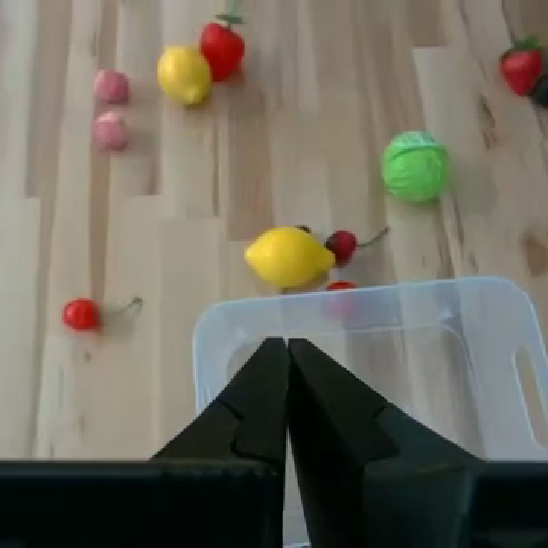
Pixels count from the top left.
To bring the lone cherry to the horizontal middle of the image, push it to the right.
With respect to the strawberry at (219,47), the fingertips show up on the right side of the frame.
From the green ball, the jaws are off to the left as seen in the photo.
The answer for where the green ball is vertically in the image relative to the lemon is up.
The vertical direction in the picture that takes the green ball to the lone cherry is down.
